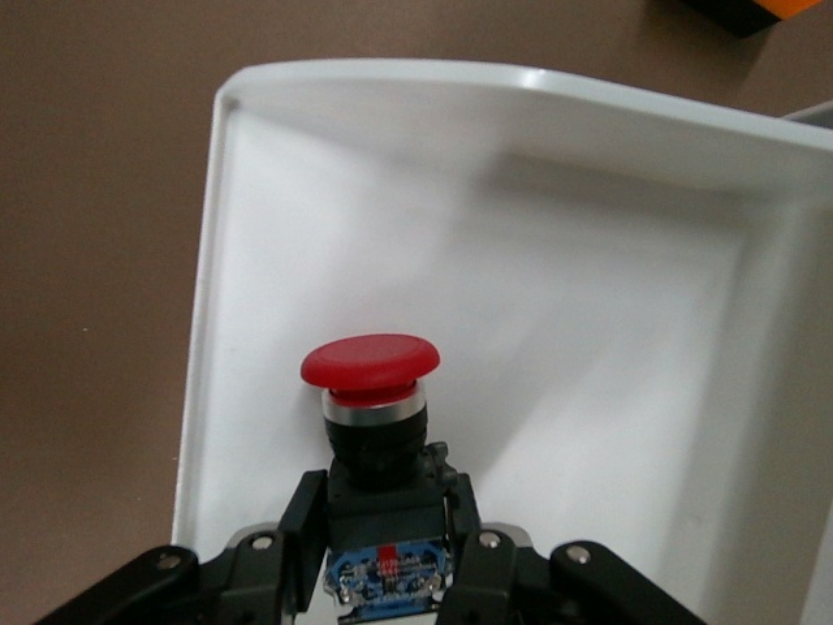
Input: Looking at this picture, how long is the red-capped button at x=374, y=367? Measure in cm.
Output: 3.7
Input: How far off is the red-capped button at x=374, y=367 from whoever took this picture? Measure in cm.
Output: 13.0
